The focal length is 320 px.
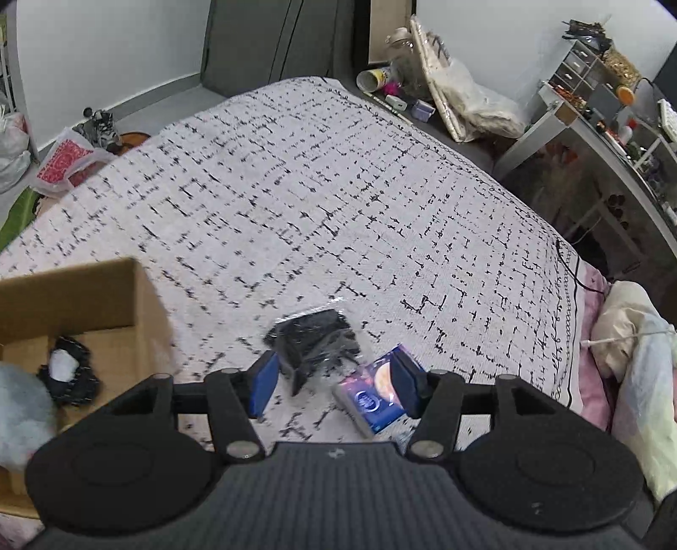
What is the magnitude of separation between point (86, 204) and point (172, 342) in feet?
0.64

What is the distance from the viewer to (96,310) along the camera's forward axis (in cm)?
18.0

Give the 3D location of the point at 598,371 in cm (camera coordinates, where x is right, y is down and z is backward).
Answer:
(42.0, 14.2, -35.5)

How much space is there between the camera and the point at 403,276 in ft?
1.06

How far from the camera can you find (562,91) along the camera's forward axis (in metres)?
0.52

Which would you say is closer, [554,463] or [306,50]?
[554,463]

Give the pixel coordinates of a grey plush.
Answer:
[18, 413]

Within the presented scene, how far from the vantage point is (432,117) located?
64.4 cm

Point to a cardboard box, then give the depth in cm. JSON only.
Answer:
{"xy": [105, 296], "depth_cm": 17.4}

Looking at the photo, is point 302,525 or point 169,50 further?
point 169,50

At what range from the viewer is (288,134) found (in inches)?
16.16

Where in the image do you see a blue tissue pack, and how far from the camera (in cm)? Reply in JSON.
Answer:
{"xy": [375, 393], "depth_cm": 22.7}

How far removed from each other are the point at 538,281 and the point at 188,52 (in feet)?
5.15

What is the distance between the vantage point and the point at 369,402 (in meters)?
0.22

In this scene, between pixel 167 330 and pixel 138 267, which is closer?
pixel 138 267

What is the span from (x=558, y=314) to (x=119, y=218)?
0.58 m

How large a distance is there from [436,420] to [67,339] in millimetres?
264

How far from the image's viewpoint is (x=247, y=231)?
1.001 ft

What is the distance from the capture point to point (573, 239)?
0.75 meters

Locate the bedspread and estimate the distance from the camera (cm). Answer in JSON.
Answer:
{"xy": [338, 203], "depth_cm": 36.1}

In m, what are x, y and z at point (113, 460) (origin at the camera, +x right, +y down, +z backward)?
(-0.046, 0.037, -0.046)
